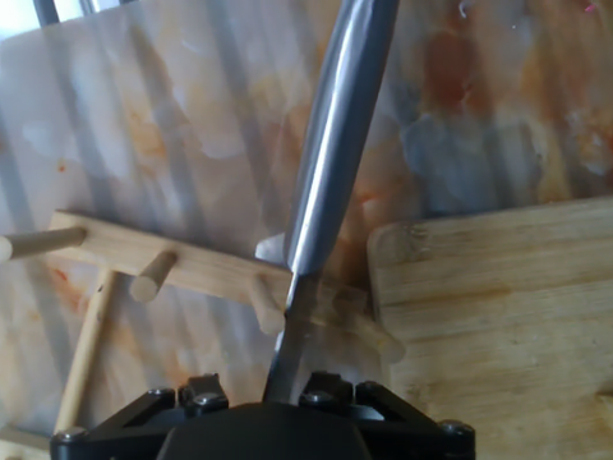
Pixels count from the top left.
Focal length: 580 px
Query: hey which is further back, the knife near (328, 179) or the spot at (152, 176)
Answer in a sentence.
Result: My answer is the spot at (152, 176).
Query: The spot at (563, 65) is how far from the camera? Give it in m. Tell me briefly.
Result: Roughly 0.310 metres from the viewpoint.
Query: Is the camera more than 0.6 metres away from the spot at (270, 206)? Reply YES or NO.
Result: NO.
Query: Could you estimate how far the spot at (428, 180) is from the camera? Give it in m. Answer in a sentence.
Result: That's 0.303 metres.
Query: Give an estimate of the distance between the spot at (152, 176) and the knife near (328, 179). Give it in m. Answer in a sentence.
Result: My estimate is 0.118 metres.
